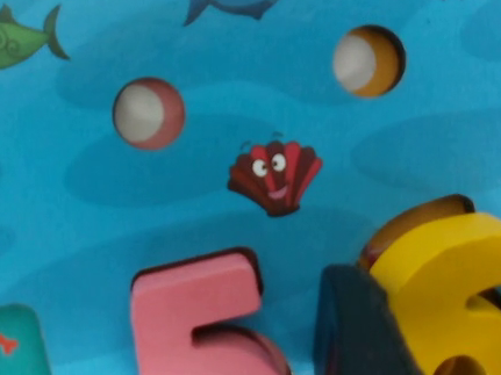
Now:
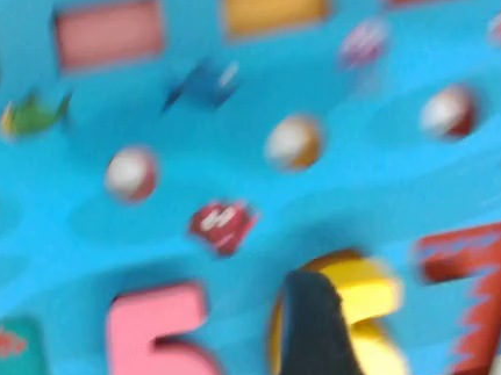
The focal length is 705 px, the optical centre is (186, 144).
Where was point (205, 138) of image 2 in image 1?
[244, 62]
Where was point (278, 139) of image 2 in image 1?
[342, 58]
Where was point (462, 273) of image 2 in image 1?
out of view
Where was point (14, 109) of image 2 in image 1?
out of view
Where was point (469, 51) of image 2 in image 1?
out of view
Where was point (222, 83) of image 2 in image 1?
out of view
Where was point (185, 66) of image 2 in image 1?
out of view
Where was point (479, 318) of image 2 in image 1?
out of view
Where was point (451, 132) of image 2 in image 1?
out of view
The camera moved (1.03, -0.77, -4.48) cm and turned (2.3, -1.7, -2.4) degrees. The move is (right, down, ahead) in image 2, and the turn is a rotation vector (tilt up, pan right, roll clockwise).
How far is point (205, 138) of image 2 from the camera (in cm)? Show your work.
In image 1: (244, 62)
Lens distortion: small
Without the rotation = (244, 62) rotated by (-2.3, 1.7, 2.4) degrees = (268, 93)
Disparity in x = 268 − 205 = 63 px
Pixels from centre = 268 − 186 = 82 px
Depth = (focal length × move right − pixels from centre × move ahead) / disparity = (705 × 1.03 − 82 × (-4.48)) / 63 = (726.15 − (-367.36)) / 63 = 1093.51 / 63 = 17.4 cm
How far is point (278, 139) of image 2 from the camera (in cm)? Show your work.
In image 1: (342, 58)
Lens distortion: small
Without the rotation = (342, 58) rotated by (-2.3, 1.7, 2.4) degrees = (366, 93)
Disparity in x = 366 − 278 = 88 px
Pixels from centre = 366 − 186 = 180 px
Depth = (focal length × move right − pixels from centre × move ahead) / disparity = (705 × 1.03 − 180 × (-4.48)) / 88 = (726.15 − (-806.4)) / 88 = 1532.55 / 88 = 17.4 cm
